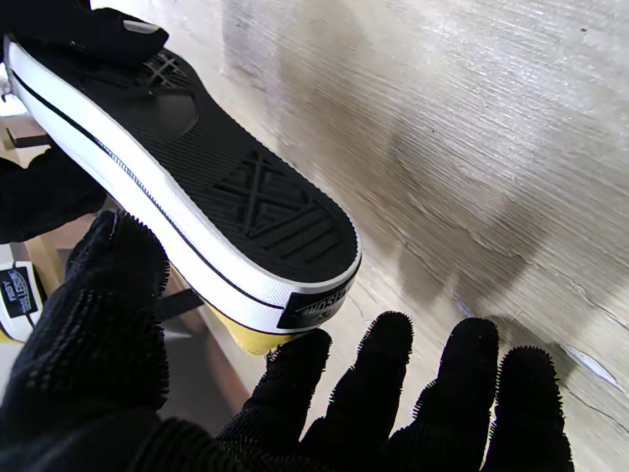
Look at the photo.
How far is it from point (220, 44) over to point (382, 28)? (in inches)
Approximately 6.1 in.
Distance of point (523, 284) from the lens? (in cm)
Depth: 13.0 cm.
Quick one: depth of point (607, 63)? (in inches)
It's about 3.7 in away.
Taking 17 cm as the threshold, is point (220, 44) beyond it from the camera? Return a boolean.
True
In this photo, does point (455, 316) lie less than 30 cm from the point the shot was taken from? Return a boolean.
True
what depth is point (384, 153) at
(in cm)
16.6 cm or so.
